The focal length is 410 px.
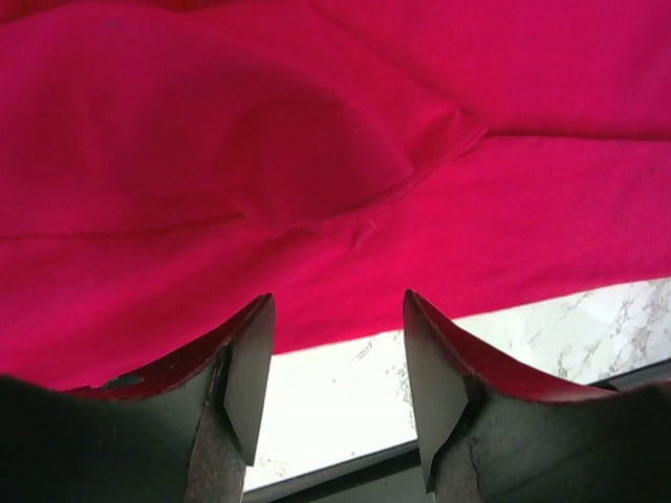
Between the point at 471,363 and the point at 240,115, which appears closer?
the point at 471,363

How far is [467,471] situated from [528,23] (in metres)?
0.184

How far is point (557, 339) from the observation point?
32.1 cm

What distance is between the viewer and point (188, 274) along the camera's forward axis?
17.2 centimetres

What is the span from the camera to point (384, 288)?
0.714ft

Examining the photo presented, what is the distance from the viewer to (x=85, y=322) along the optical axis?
0.163 m

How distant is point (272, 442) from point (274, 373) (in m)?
0.055

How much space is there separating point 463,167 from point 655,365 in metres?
0.391

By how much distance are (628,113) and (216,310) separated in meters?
0.248

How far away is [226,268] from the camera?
17.8 centimetres

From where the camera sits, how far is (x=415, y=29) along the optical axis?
0.522 ft

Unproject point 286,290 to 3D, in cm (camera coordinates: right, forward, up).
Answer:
(-2.6, 19.5, -1.8)

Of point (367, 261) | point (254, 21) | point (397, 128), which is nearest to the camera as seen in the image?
point (254, 21)

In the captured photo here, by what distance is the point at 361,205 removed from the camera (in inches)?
7.33

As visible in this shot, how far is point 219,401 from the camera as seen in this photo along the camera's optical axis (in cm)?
8.1

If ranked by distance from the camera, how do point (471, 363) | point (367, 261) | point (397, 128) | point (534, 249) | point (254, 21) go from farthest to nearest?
point (534, 249) > point (367, 261) > point (397, 128) > point (254, 21) > point (471, 363)

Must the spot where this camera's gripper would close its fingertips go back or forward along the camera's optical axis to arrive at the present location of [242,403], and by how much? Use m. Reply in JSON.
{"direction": "back", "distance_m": 0.050}

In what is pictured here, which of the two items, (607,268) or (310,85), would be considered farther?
(607,268)

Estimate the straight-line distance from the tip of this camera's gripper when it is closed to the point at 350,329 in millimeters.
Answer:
79

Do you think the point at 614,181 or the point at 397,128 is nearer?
the point at 397,128

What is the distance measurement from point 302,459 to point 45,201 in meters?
0.210

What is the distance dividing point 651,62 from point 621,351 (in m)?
0.268

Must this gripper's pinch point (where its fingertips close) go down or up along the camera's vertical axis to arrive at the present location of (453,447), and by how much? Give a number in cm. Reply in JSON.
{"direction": "down", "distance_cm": 2.1}

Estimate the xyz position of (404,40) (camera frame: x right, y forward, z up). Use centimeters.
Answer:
(2.5, 16.0, 8.3)

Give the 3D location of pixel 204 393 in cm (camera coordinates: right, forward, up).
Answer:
(-2.4, 7.3, -2.5)

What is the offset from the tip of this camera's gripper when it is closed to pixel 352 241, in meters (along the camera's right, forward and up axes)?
(0.007, 0.046, 0.024)

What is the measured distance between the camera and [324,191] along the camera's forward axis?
0.175m
